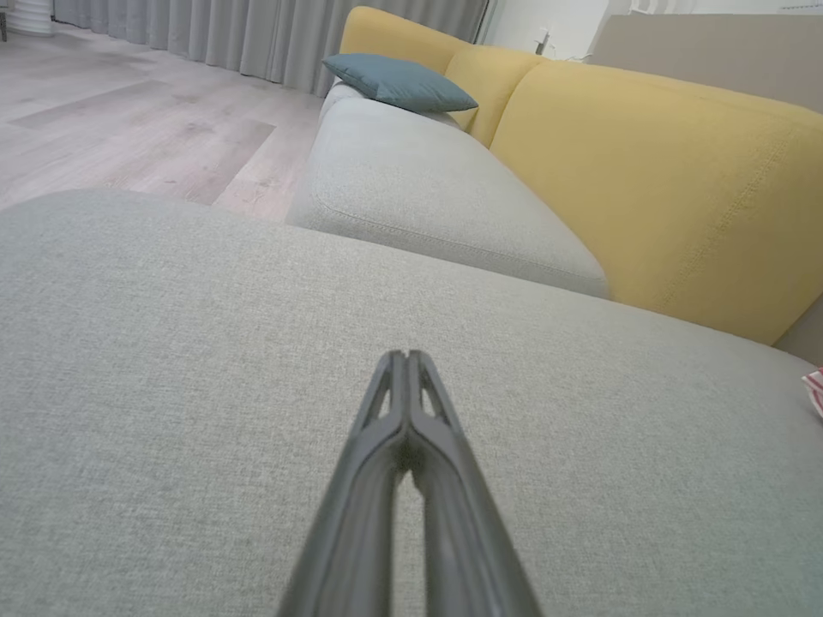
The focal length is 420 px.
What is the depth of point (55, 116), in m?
1.434
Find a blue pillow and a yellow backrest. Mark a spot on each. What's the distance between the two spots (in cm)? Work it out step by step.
Blue pillow: pixel (398, 82), depth ≈ 153.6 cm
Yellow backrest: pixel (714, 187), depth ≈ 62.7 cm
Gap across the image ≈ 85.0 cm
Depth gap = 153.6 - 62.7 = 90.9 cm
Straight-line distance = sqrt(gap across the image^2 + depth gap^2) = sqrt(85.0^2 + 90.9^2) = 124.5 cm
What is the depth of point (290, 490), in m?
0.195
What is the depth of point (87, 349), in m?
0.225
